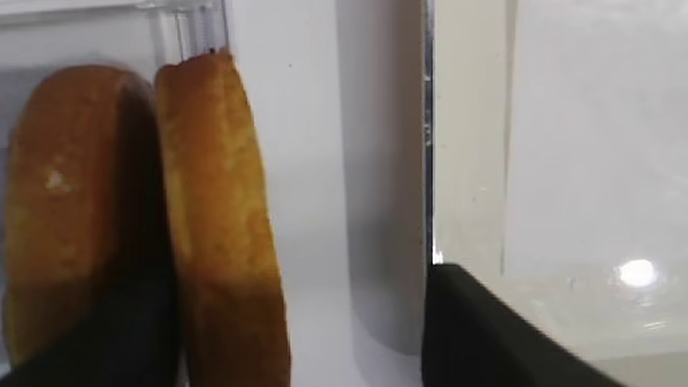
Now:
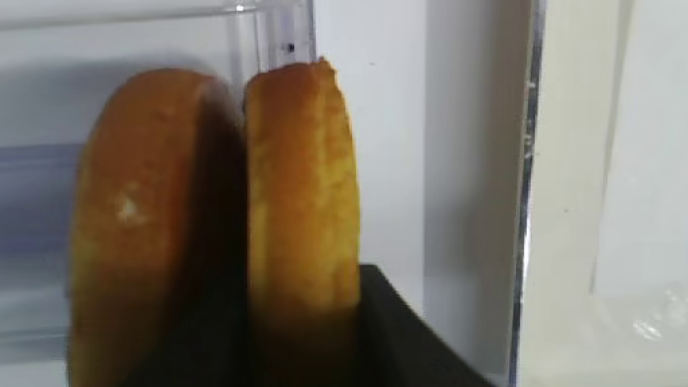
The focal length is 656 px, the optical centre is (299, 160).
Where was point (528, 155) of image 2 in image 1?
[429, 143]
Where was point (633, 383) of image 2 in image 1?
hidden
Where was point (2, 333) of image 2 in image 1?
out of view
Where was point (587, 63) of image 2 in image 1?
[481, 61]
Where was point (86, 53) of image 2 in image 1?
[18, 61]
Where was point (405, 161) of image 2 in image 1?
[324, 156]
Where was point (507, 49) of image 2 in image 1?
[409, 49]
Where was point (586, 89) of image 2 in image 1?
[482, 84]
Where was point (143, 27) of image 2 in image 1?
[71, 36]
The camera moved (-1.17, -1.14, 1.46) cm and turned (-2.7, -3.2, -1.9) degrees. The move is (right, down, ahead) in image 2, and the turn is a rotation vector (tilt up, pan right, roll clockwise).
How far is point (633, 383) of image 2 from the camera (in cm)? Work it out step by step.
In image 1: hidden, so can't triangulate
Estimated depth ≈ 23.1 cm
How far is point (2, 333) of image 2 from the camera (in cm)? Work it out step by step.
In image 1: out of view, so can't triangulate
Estimated depth ≈ 22.3 cm
